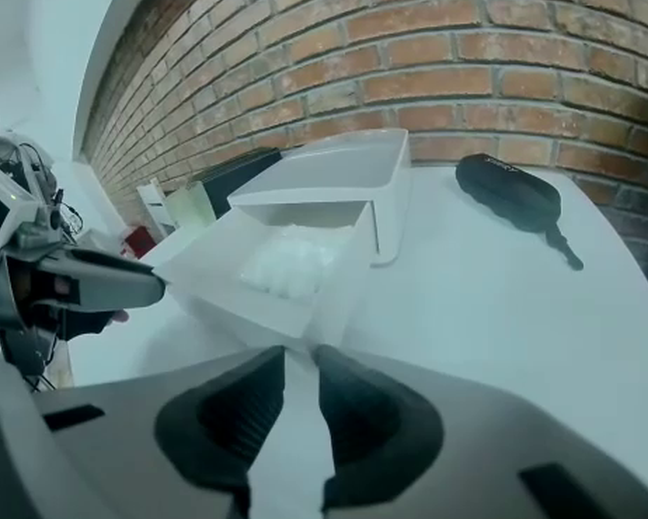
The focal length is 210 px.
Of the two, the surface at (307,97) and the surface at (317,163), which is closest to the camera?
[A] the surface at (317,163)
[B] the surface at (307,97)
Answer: A
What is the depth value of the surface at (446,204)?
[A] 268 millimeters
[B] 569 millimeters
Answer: A
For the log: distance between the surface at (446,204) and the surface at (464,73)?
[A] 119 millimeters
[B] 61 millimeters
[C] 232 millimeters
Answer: C
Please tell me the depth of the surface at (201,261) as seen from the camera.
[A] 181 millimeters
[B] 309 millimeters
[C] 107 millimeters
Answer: A
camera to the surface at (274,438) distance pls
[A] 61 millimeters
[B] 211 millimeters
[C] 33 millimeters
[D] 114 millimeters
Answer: D
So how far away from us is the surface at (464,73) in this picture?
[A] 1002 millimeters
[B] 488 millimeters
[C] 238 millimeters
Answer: C
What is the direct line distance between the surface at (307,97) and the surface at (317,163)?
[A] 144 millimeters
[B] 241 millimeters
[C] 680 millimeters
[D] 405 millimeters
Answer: B
